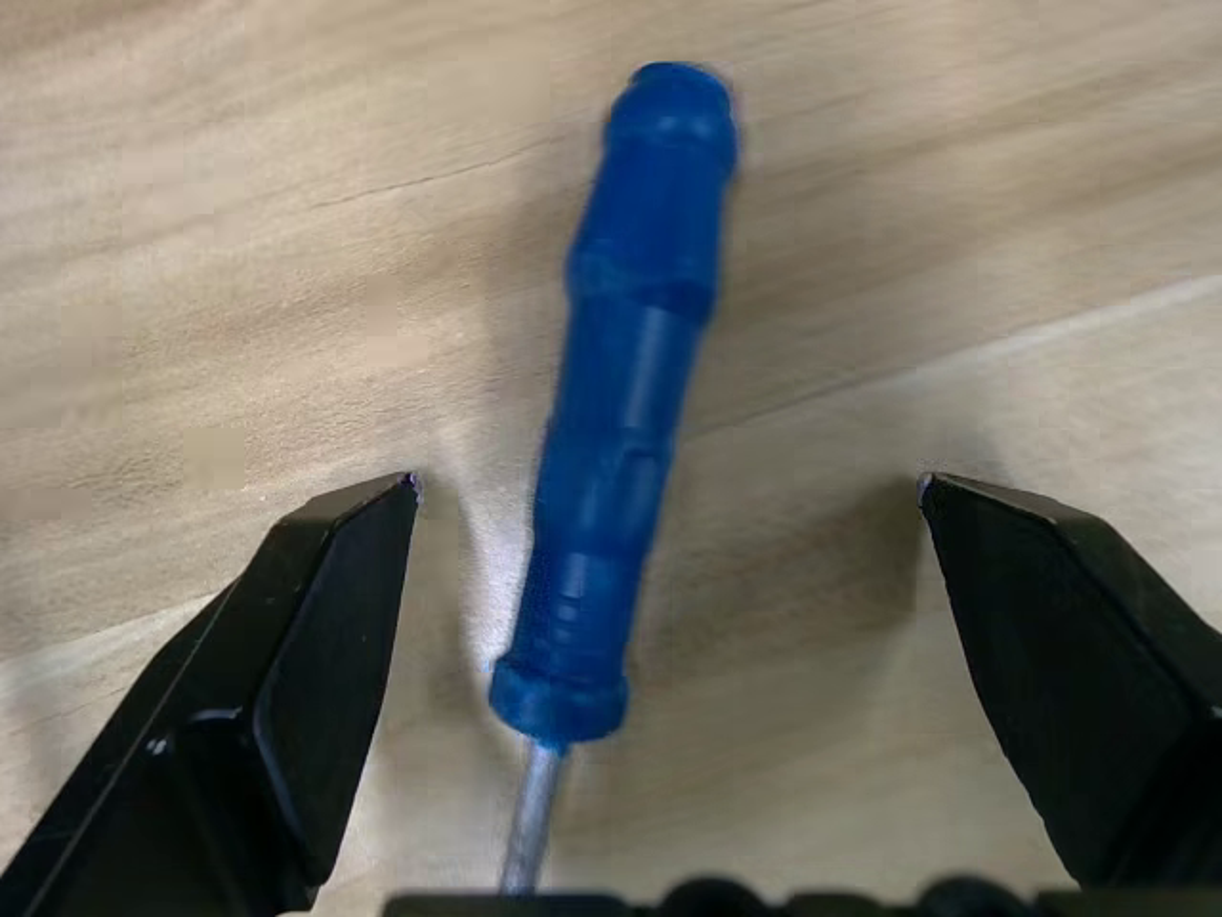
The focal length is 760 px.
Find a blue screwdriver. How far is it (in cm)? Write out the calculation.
Pixel: (623, 390)
Endpoints: (538, 466), (664, 490)
Apparent size = √((664 - 538)² + (490 - 466)²) = 128 px
True size ≈ 1.6 cm
Depth = focal length × true size / apparent size = 760 × 1.6 / 128 = 9.5 cm
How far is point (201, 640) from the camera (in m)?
0.065
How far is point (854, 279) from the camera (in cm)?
11.0
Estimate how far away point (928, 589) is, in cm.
10.6
